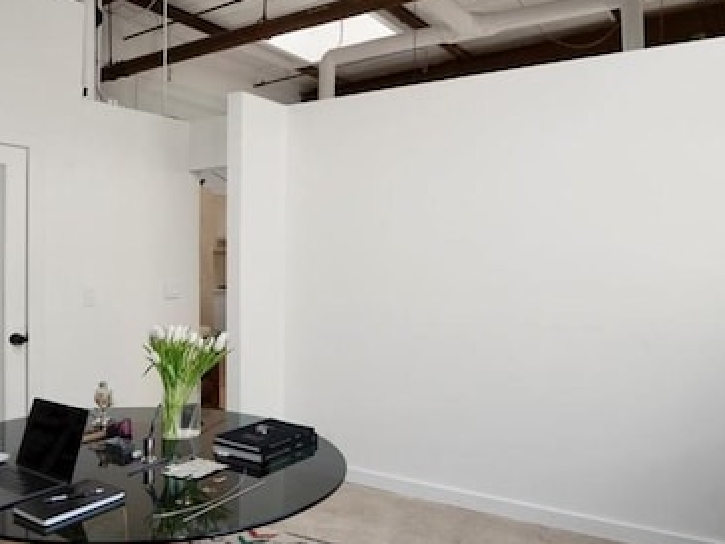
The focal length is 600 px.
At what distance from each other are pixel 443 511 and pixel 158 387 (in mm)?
2530

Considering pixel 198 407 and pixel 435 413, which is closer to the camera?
pixel 198 407

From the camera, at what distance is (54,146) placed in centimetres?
418

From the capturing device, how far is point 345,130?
4.05m

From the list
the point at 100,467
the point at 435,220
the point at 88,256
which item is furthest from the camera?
the point at 88,256

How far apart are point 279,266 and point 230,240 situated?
44 cm

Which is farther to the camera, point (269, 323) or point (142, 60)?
point (142, 60)

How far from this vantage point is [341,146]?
407 centimetres

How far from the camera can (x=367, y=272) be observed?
157 inches

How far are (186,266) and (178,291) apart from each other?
226 mm

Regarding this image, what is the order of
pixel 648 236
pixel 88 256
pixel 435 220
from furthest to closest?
pixel 88 256, pixel 435 220, pixel 648 236

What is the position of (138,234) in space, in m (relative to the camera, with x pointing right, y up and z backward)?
(-1.68, 0.29, -4.74)

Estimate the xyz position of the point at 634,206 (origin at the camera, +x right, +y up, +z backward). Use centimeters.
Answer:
(143, 35, -305)

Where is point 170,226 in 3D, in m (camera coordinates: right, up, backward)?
(-1.52, 0.37, -4.99)

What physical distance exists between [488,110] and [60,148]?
285cm

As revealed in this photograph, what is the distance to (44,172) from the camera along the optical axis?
13.5 ft

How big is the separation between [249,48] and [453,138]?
414 centimetres

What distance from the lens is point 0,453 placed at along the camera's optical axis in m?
2.24

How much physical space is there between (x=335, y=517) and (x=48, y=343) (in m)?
2.23

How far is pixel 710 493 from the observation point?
288 cm

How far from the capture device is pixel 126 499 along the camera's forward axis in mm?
1894

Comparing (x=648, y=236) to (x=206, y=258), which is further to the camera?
(x=206, y=258)

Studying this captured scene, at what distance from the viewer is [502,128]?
344 centimetres
